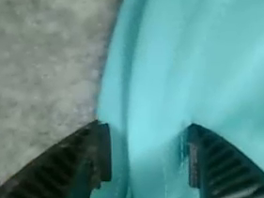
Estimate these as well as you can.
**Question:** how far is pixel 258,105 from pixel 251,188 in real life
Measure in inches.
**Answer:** 0.9 inches.

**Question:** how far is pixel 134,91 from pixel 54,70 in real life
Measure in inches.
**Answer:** 0.8 inches.

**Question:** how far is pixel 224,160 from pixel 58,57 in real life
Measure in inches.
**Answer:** 1.9 inches.

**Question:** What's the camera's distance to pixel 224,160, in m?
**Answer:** 0.104 meters.

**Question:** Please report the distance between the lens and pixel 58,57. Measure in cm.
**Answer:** 10.9 centimeters.

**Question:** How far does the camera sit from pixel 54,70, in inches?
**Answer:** 4.4 inches.

